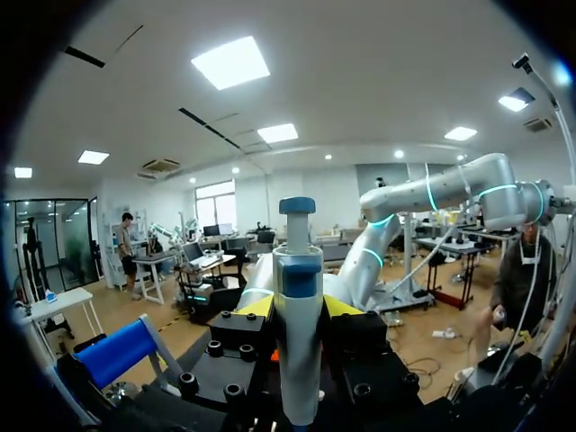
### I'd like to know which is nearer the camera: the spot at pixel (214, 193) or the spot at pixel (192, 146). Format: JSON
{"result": "spot at pixel (192, 146)"}

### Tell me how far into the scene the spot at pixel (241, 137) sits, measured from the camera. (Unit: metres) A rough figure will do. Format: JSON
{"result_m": 3.0}

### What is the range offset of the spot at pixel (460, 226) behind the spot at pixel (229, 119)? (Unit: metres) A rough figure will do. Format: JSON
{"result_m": 0.9}

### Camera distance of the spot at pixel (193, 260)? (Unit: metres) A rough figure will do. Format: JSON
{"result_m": 2.0}

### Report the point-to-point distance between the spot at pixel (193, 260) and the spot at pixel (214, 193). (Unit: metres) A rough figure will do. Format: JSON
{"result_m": 4.1}

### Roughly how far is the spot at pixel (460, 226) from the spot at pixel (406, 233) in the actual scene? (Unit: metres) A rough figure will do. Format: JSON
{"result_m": 2.5}

